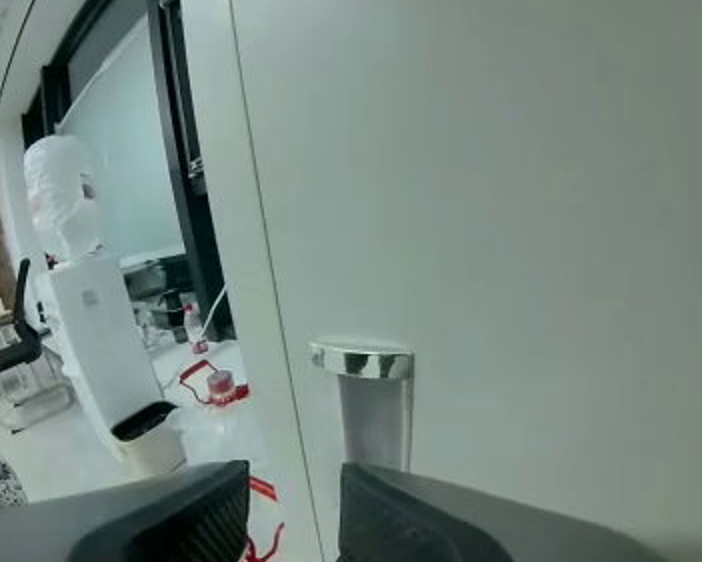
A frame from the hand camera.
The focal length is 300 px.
### How far into the scene is the surface at [183, 127], counting from the camera? A rough figure will do. Tell me briefly.
Maybe 105cm.

### What depth does the camera see the chrome cylindrical handle at pixel [367, 405] at? A rough figure will do. Tell me briefly.
I'd say 12cm.

### Please report the distance between the lens and the surface at [159, 421]. A rough figure will do. Tell me briefly.
93cm from the camera.

### Say which is nearer to the lens: the surface at [351, 53] or the surface at [357, 353]. Tell me briefly.
The surface at [351, 53] is nearer.

### what depth is the surface at [473, 415] at
A rough figure will do. Tell me briefly.
It's roughly 10cm from the lens.

### How far does the surface at [149, 135] lie from the point of view of this shot? A rough figure will do. Tell me briefly.
It's 121cm away.

